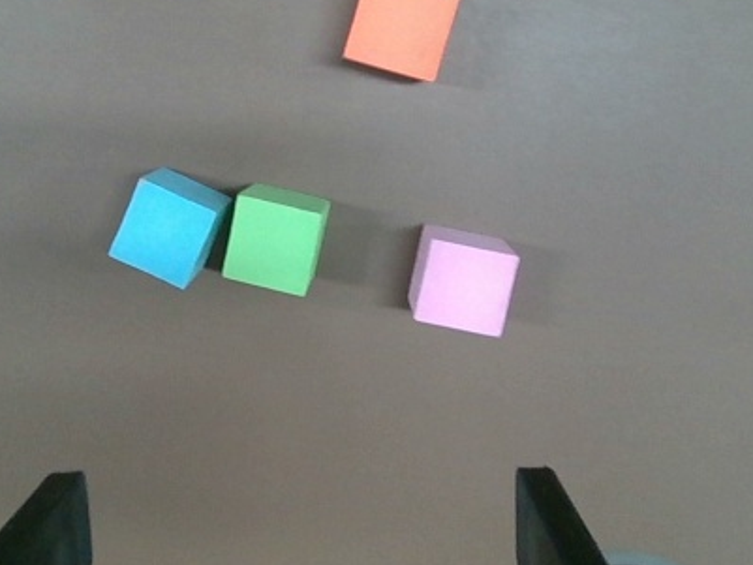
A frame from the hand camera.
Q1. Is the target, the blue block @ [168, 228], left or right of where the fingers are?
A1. Left

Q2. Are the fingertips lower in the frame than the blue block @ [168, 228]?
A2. Yes

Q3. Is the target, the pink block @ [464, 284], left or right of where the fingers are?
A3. Right

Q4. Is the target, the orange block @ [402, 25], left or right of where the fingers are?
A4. Right

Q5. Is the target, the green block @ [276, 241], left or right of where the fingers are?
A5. Left

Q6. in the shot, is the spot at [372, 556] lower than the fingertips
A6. Yes

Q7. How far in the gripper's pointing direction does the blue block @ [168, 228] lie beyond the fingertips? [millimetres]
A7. 341 millimetres

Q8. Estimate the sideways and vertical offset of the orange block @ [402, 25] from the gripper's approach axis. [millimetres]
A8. Right 47 millimetres, up 147 millimetres

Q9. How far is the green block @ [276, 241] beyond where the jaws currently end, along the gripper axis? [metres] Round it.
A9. 0.34 metres

